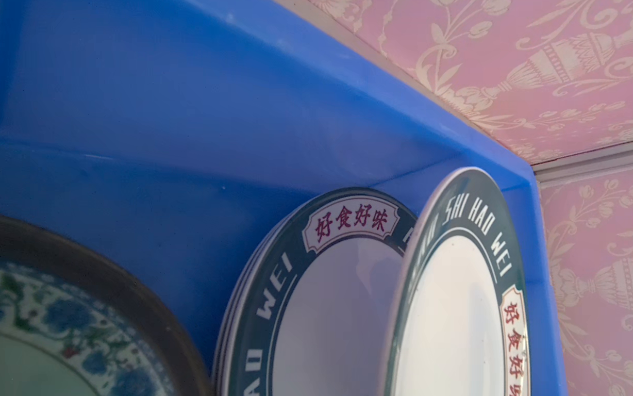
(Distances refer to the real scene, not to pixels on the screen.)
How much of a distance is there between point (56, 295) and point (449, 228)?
0.132 metres

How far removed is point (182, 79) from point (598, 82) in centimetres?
44.3

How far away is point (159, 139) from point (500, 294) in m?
0.179

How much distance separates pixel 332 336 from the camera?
0.182 meters

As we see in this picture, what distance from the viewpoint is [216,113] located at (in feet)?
0.389

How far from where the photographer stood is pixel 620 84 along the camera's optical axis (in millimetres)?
350

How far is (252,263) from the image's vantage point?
0.487ft

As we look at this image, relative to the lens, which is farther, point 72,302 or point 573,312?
point 573,312

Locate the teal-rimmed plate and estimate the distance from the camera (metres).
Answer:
(452, 347), 0.150 metres

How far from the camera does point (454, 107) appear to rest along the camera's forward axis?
416mm

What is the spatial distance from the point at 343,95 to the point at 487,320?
144 millimetres

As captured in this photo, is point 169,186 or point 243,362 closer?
point 243,362

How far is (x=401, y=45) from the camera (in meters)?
0.315

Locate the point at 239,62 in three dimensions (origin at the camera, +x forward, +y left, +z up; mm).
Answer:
(94, 18, 31)

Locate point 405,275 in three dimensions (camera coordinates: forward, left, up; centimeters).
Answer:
(9.2, -2.5, -2.0)

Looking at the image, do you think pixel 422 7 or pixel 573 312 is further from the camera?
pixel 573 312

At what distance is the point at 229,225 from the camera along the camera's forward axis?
0.575 ft

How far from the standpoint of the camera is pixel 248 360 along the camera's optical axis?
0.137 m

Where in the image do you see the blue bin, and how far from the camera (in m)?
(158, 106), 0.113 m
